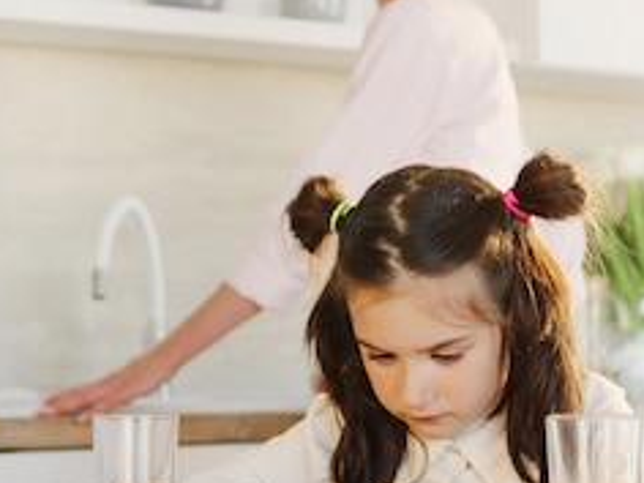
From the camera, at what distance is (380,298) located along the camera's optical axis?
1578mm

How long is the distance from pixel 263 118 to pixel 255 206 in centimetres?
17

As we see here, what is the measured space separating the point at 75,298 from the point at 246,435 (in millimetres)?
719

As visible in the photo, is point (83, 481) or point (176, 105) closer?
point (83, 481)

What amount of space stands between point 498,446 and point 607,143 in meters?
2.10

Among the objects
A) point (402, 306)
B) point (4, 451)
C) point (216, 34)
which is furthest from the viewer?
point (216, 34)

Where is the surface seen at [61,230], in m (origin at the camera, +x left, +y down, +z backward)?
(0.47, -0.02, -3.12)

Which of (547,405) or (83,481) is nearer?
(547,405)

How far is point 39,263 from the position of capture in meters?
3.10

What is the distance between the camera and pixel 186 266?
321 cm

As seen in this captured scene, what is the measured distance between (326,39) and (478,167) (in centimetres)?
77

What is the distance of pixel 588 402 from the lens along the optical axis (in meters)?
1.64

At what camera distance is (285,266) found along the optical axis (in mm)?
2374

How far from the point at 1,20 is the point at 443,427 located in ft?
5.02

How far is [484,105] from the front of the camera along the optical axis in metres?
2.39

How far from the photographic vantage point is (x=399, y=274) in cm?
157

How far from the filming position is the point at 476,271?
1.59 metres

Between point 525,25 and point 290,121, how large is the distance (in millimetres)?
496

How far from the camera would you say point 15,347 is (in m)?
3.07

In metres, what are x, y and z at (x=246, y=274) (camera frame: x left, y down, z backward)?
(0.11, 0.05, -2.40)

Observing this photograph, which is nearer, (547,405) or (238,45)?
(547,405)

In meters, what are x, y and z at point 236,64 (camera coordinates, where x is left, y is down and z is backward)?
(0.16, -0.34, -3.26)

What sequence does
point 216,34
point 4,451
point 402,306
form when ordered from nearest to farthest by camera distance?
1. point 402,306
2. point 4,451
3. point 216,34
